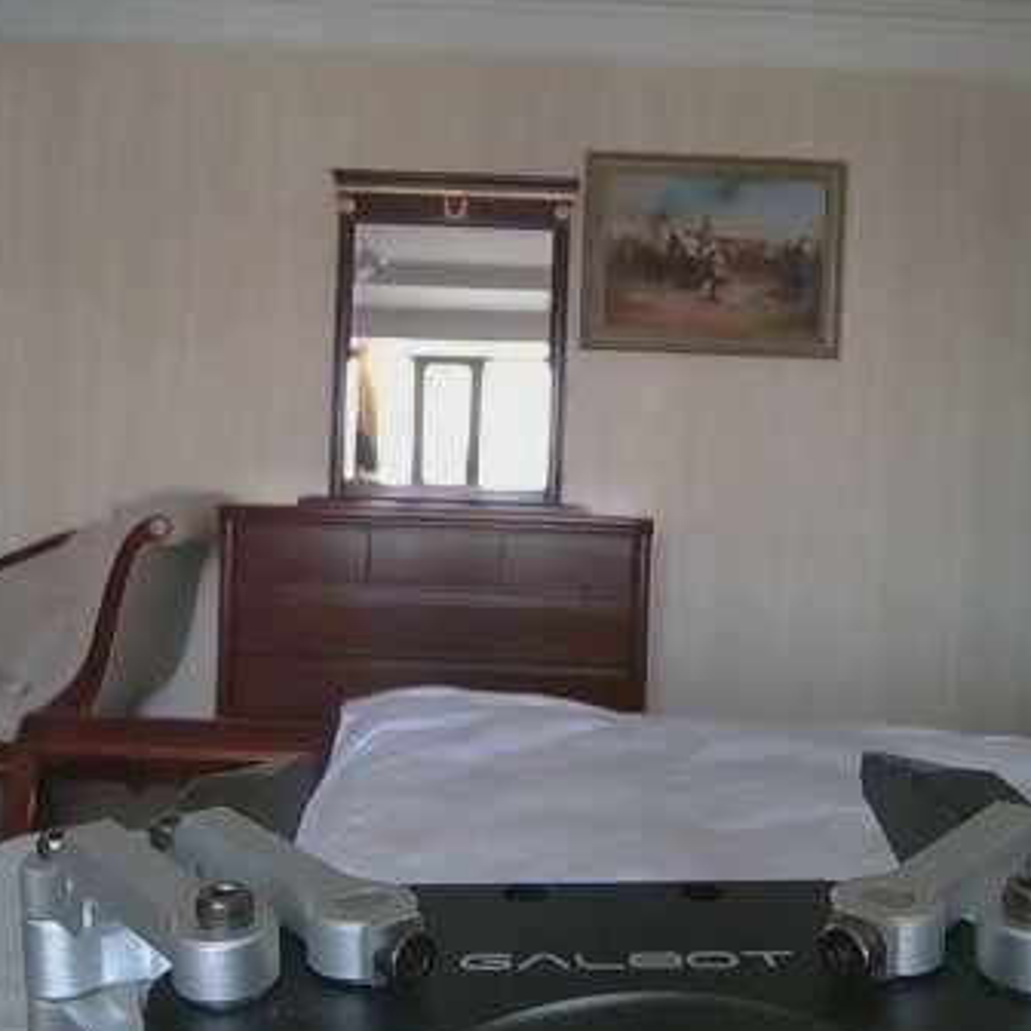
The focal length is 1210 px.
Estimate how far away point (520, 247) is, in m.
3.69
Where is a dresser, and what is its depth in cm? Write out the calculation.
Location: (351, 599)
Edges: (222, 613), (645, 613)
Span in pixels = 645 - 222 = 423 px
True span ≈ 113.7 cm
Distance = focal length × true span / span in pixels = 1210 × 113.7 / 423 = 325.2 cm
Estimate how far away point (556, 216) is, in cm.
368.3
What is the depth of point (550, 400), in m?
3.70
